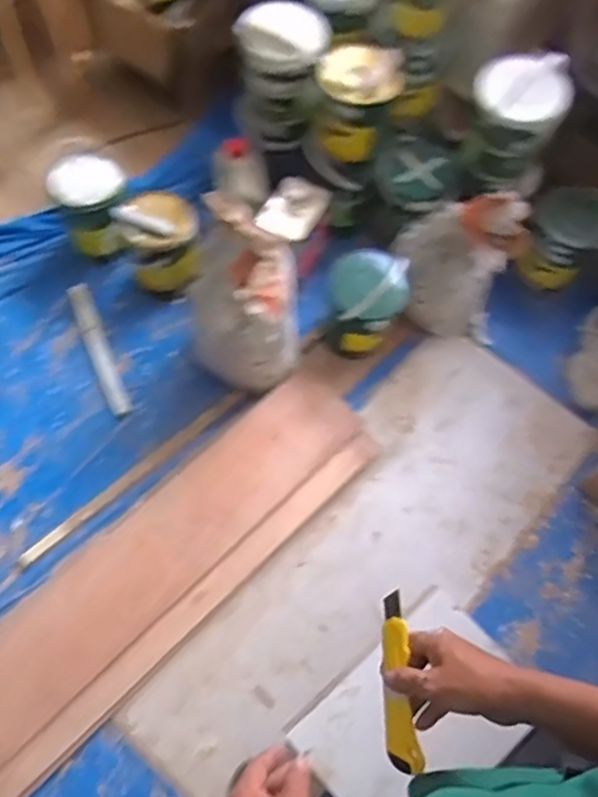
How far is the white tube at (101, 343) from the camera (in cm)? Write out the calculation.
Edges: (75, 285), (123, 417)
Actual size across the view ~ 36.6 cm
Size in pixels = sqrt((123 - 75)**2 + (417 - 285)**2) = 140 px
Focal length ~ 660 px
Depth = focal length * actual size / size in pixels = 660 * 36.6 / 140 = 172.5 cm
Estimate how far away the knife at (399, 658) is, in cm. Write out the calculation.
Edges: (388, 594), (410, 776)
Actual size across the view ~ 17.7 cm
Size in pixels = sqrt((410 - 388)**2 + (776 - 594)**2) = 183 px
Depth = focal length * actual size / size in pixels = 660 * 17.7 / 183 = 63.8 cm
